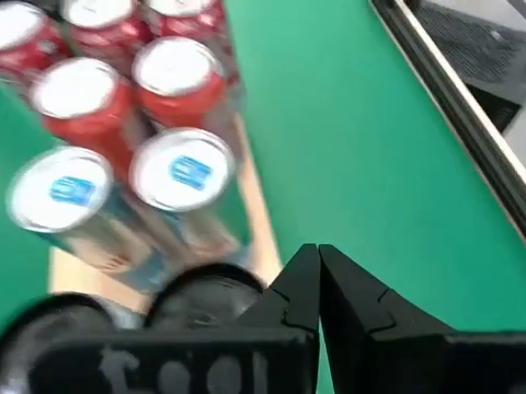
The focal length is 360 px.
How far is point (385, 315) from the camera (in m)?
0.06
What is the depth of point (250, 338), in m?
0.04
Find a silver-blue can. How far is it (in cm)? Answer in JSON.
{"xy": [67, 206], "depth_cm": 18.4}
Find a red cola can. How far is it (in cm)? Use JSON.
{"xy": [109, 29], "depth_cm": 27.5}
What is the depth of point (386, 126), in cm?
42.3
